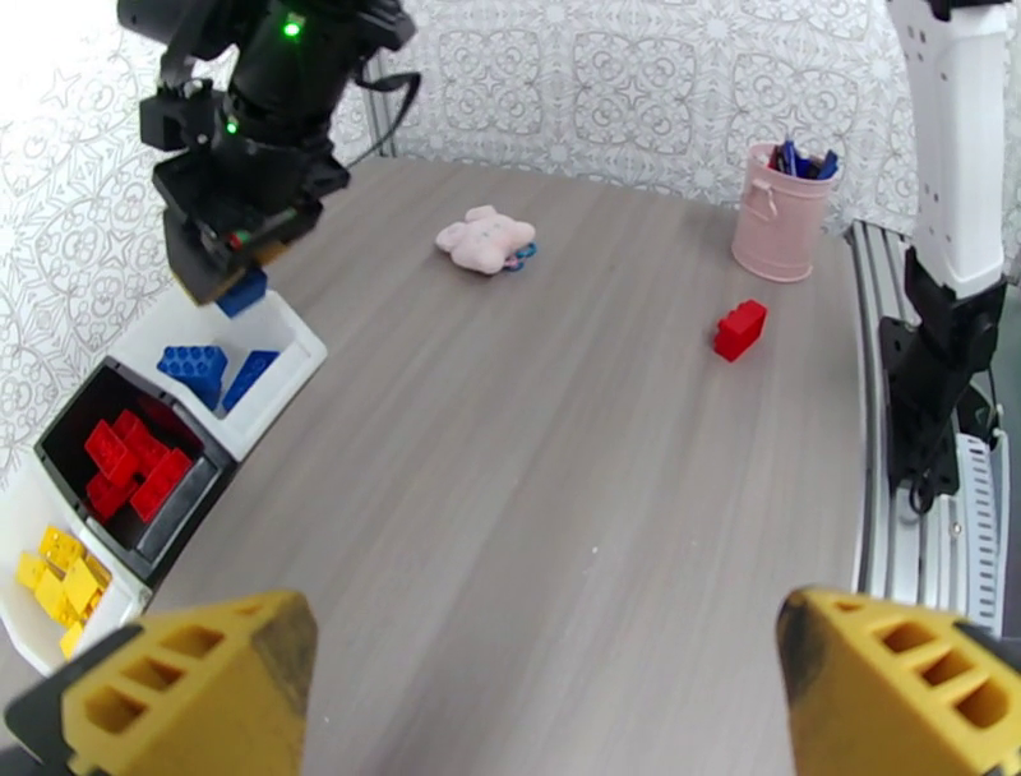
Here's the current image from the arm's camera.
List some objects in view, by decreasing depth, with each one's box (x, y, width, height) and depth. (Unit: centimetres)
1. pink plush toy: [435, 205, 101, 69], 49.0 cm
2. pink metal bucket: [733, 144, 100, 138], 44.0 cm
3. white plastic bin: [110, 286, 217, 176], 40.2 cm
4. red toy brick: [713, 300, 54, 62], 40.1 cm
5. red toy brick: [114, 410, 54, 66], 34.7 cm
6. red toy brick: [130, 449, 61, 74], 32.8 cm
7. red toy brick: [84, 421, 54, 67], 31.5 cm
8. red toy brick: [86, 474, 52, 49], 31.4 cm
9. black plastic bin: [34, 357, 203, 231], 26.8 cm

